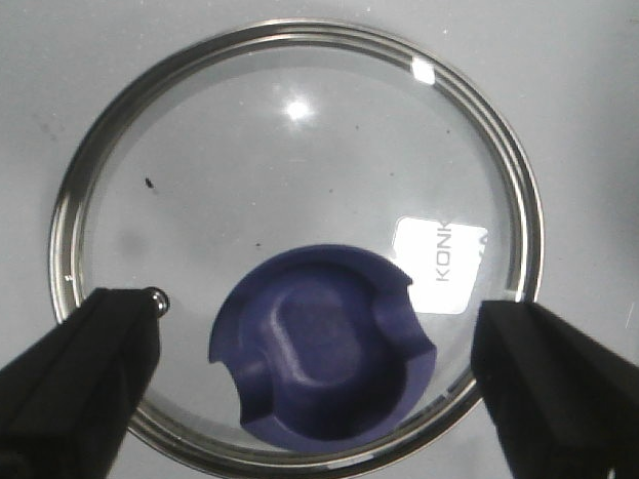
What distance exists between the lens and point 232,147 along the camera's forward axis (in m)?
0.17

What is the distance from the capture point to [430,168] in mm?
178

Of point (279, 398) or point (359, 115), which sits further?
point (359, 115)

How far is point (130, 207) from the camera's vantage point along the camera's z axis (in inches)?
6.68

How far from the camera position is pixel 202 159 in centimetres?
16.8

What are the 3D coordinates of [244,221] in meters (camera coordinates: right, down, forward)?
(-0.026, -0.006, 0.176)

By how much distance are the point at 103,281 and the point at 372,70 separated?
0.12 metres

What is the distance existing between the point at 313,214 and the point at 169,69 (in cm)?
6.7

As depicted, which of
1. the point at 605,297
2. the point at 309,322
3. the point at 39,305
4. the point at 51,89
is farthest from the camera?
the point at 605,297

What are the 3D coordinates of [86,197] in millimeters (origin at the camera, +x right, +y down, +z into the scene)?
(-76, -14, 166)

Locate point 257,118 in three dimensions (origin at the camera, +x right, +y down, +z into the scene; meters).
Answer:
(-0.020, -0.040, 0.166)

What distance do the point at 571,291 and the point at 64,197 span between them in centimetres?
18.9

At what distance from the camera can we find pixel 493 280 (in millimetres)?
196

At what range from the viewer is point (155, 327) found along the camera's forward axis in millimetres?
105

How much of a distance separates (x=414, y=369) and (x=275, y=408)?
0.126 ft

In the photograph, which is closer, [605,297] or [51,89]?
[51,89]

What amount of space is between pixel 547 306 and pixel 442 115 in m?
0.09

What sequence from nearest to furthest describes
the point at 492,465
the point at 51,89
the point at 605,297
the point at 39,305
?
the point at 51,89 < the point at 39,305 < the point at 605,297 < the point at 492,465

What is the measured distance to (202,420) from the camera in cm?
20.0

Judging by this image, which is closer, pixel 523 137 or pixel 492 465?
pixel 523 137

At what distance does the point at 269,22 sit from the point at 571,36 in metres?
0.10

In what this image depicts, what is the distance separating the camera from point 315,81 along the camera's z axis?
16.4cm

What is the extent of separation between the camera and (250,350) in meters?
0.13
